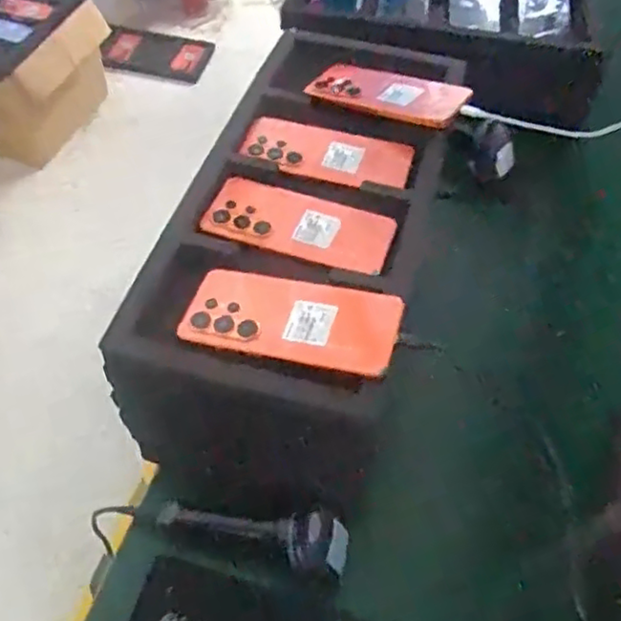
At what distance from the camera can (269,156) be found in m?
0.64

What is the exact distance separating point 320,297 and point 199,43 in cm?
196.8

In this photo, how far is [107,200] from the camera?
6.190 feet

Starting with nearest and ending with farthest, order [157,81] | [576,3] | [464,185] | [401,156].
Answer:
1. [401,156]
2. [464,185]
3. [576,3]
4. [157,81]

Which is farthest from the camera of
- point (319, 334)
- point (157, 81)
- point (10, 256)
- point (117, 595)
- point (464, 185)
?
point (157, 81)

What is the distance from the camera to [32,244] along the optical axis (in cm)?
176.1

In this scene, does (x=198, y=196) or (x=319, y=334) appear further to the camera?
(x=198, y=196)

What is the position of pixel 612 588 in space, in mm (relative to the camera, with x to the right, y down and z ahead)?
(265, 243, 565)

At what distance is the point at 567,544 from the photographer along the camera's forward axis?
578 millimetres

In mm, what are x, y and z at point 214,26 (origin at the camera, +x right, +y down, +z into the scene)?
(-336, -995, 2259)

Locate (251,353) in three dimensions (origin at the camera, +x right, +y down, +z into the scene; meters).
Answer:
(-0.045, 0.032, 0.492)

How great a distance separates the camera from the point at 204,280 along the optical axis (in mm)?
539

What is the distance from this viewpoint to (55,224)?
181.7 cm

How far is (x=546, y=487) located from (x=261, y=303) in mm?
311

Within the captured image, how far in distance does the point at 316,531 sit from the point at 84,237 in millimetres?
1446

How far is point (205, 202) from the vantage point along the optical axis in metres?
0.59

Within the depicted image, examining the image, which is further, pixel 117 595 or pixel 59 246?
pixel 59 246

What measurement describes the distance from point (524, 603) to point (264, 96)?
565mm

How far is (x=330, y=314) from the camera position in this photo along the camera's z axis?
510mm

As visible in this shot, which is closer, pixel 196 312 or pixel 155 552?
pixel 196 312

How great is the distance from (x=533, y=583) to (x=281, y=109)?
0.53 m

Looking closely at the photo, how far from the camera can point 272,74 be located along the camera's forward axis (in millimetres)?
725

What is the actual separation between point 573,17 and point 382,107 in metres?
0.53
